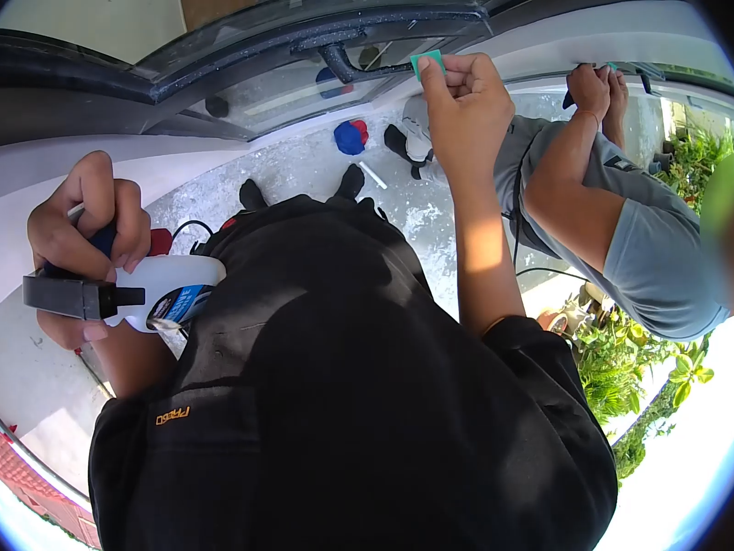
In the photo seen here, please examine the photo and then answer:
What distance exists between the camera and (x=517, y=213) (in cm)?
49.4

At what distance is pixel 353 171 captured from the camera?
118.4cm

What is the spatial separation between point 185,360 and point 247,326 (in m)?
0.081

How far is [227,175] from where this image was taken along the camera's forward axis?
41.87 inches

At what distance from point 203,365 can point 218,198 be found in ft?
3.670

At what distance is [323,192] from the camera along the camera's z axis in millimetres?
1186

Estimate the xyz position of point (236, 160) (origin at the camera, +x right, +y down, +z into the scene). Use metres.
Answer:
(-0.549, -0.489, 1.036)

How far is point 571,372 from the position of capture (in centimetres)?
22.8

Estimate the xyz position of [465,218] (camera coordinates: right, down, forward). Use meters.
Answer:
(0.097, -0.055, 0.263)

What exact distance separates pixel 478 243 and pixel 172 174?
4.135ft

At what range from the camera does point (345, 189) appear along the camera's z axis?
3.897 feet

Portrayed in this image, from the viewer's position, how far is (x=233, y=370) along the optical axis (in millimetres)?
193

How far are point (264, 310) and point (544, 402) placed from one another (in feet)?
0.865

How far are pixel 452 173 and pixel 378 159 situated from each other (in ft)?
3.457

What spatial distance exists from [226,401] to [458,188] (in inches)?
10.12

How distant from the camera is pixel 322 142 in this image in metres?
1.114

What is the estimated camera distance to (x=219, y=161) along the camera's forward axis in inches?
39.83

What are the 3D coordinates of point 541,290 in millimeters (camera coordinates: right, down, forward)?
(1303, 115, 1816)
